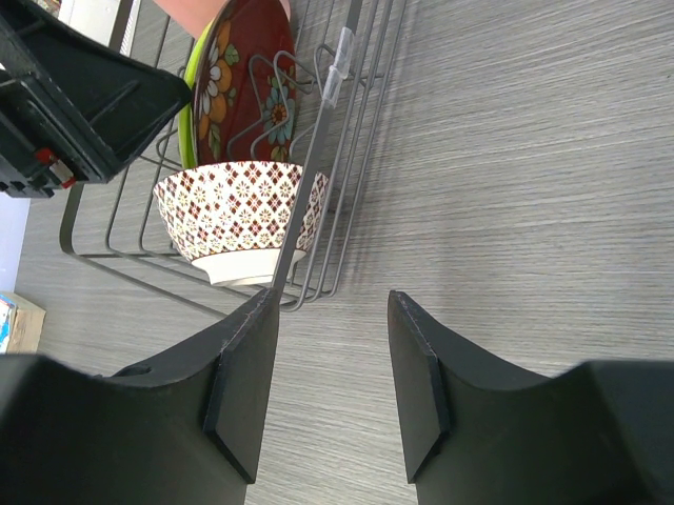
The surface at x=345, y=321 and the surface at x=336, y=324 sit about 0.009 meters from each other.
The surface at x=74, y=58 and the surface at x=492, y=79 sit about 0.251 meters from each other.
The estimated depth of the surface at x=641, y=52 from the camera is 0.241 meters.
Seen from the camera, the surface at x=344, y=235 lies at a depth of 0.330 meters.
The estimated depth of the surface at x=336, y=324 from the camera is 0.322 meters.
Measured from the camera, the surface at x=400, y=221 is 0.307 meters away.
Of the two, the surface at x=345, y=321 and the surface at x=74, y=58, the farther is the surface at x=345, y=321.
